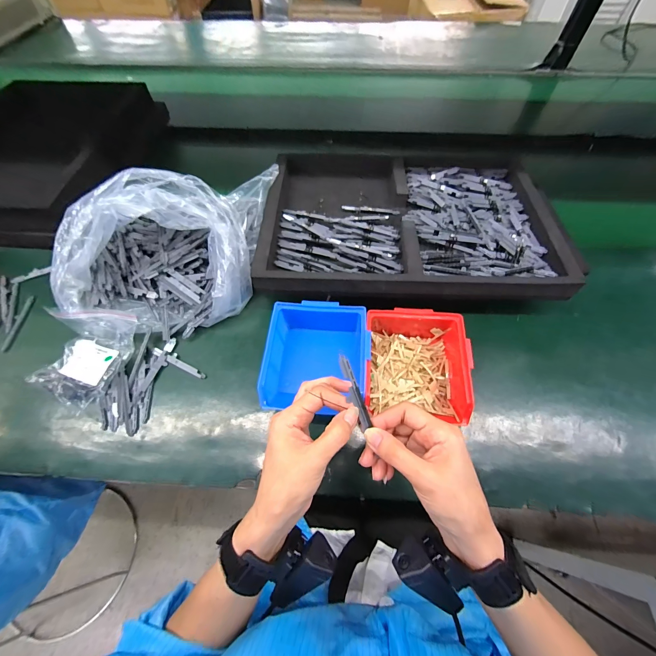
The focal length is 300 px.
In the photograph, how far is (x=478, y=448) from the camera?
1.207 ft

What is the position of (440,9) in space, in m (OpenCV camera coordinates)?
(0.404, -1.147, 1.062)

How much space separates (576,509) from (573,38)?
1047mm

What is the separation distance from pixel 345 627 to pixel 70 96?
92.8cm

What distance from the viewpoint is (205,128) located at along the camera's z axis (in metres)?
0.768

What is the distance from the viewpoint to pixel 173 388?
1.331 feet

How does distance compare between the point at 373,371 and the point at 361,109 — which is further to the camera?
the point at 361,109

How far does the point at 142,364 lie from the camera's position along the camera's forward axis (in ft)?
1.369

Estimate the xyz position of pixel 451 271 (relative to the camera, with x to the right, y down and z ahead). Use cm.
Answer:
(16.8, -7.7, 40.3)

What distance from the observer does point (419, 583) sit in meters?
0.242

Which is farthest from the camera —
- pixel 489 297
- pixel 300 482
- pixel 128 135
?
pixel 128 135

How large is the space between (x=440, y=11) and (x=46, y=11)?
1.384 metres

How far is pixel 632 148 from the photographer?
0.841 meters

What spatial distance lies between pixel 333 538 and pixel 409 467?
310 mm

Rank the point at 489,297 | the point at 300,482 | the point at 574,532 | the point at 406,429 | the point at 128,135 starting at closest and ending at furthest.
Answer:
the point at 300,482, the point at 406,429, the point at 489,297, the point at 128,135, the point at 574,532

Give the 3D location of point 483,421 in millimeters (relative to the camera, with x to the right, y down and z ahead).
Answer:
(200, 120, 380)

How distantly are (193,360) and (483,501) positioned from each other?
38.3cm

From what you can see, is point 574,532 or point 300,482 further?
point 574,532

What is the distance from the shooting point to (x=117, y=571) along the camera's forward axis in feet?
2.886

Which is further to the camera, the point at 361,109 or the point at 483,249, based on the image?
the point at 361,109

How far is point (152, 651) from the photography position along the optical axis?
0.242m

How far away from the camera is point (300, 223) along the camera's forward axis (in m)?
0.459

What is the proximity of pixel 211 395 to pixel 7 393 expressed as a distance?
28.7 cm
